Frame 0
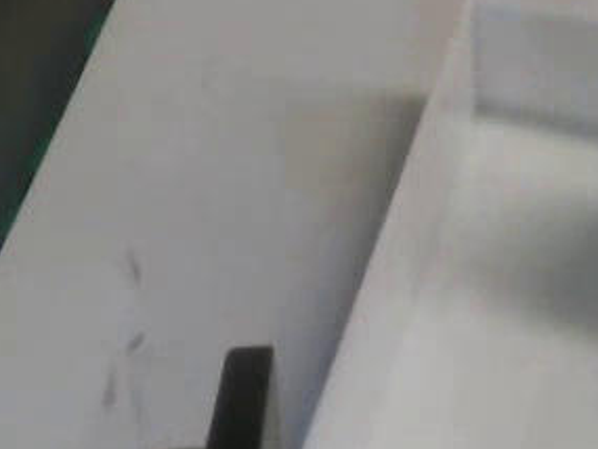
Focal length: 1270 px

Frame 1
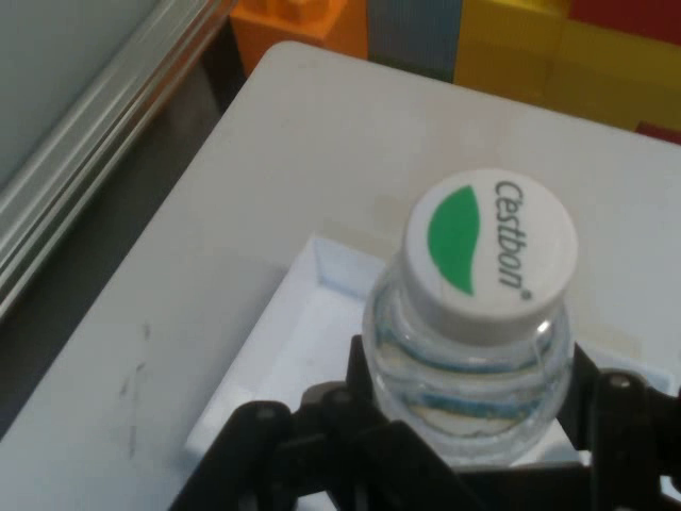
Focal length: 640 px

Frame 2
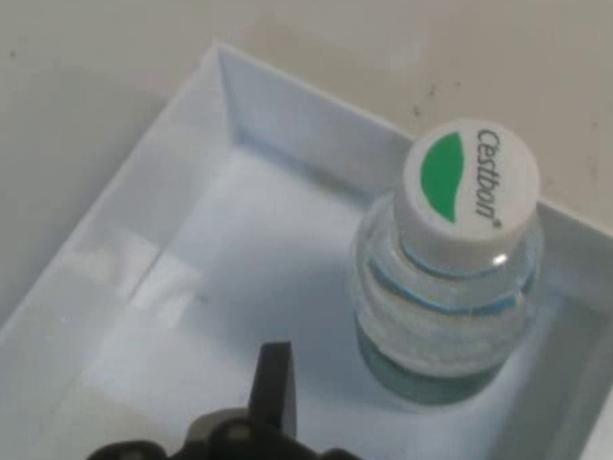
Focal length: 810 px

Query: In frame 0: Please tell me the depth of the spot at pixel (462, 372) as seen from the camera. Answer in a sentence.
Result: The photo places the spot at pixel (462, 372) at a depth of 50.7 cm.
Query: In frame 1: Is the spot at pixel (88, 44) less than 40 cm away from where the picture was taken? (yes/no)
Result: no
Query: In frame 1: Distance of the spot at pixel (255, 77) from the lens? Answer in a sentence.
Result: The z-distance from the camera to the spot at pixel (255, 77) is 75.5 cm.
